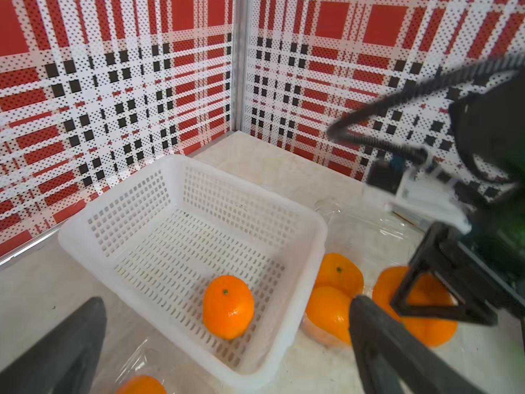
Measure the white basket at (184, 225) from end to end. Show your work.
Actual size ≈ 35.1 cm
Edges: (125, 179), (299, 323)
Size in the image = √((299 - 125)² + (323 - 179)²) = 226 px
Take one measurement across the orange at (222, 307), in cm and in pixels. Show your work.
Actual size ≈ 7.0 cm
Edges: (203, 307), (254, 307)
Size in the image = 254 - 203 = 51 px
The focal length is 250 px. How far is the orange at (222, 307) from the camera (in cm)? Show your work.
Depth = focal length × actual size / size in the image = 250 × 7.0 / 51 = 34.3 cm
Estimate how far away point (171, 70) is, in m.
0.629
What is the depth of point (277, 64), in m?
0.723
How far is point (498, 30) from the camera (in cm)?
43.8
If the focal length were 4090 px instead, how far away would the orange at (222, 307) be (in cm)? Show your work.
Depth = focal length × actual size / size in the image = 4090 × 7.0 / 51 = 561.4 cm
